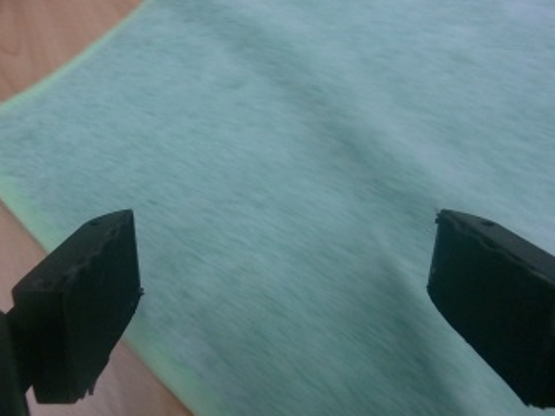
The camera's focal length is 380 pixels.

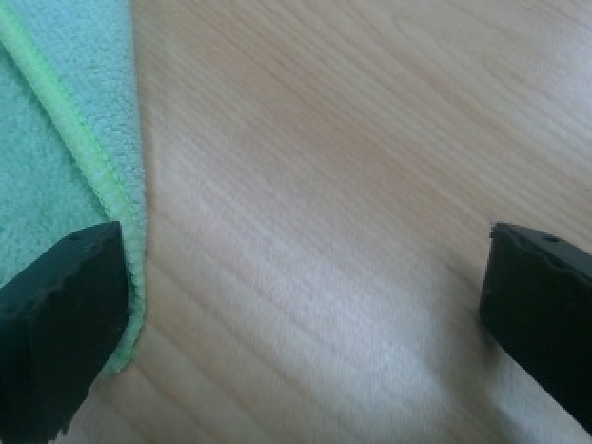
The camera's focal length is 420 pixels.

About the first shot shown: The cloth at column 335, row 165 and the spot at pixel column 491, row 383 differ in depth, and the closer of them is the spot at pixel column 491, row 383.
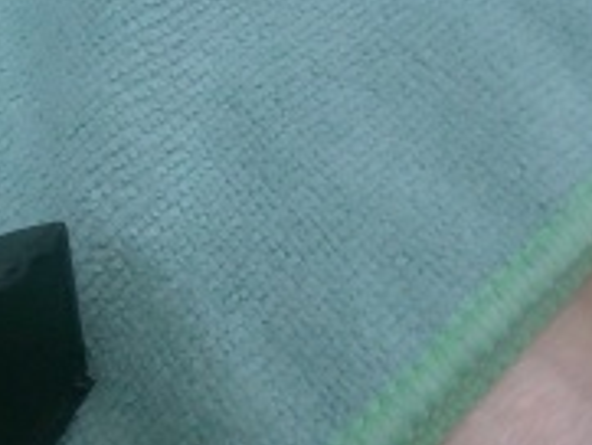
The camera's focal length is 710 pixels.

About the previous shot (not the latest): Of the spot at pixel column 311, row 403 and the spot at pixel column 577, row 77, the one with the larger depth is the spot at pixel column 577, row 77.
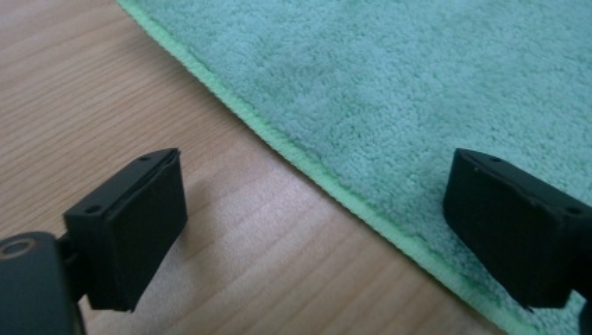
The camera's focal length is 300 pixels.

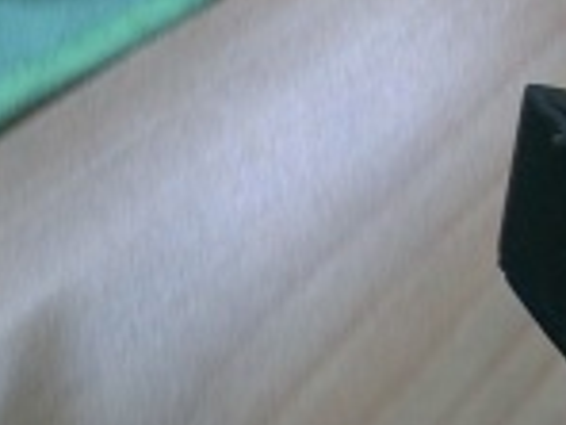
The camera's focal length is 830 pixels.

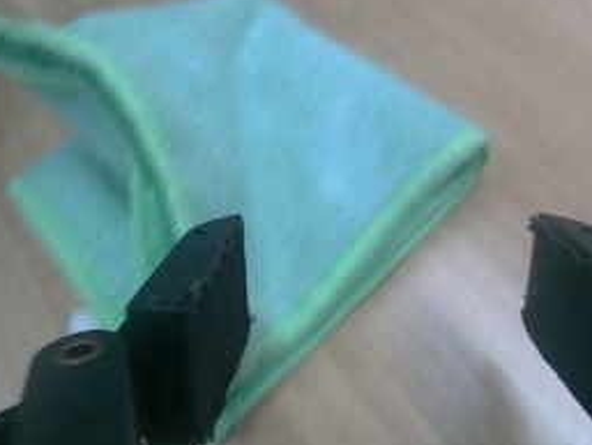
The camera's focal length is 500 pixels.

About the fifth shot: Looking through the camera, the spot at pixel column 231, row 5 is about 161 millimetres away.
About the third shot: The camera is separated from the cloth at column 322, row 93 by 97 millimetres.
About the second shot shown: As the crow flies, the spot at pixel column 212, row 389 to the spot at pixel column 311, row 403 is 22 millimetres.
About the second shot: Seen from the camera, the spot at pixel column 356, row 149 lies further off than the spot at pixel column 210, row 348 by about 24 millimetres.
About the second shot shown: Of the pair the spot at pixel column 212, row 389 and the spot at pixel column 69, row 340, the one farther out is the spot at pixel column 212, row 389.
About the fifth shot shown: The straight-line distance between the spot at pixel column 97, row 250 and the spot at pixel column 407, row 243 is 53 millimetres.
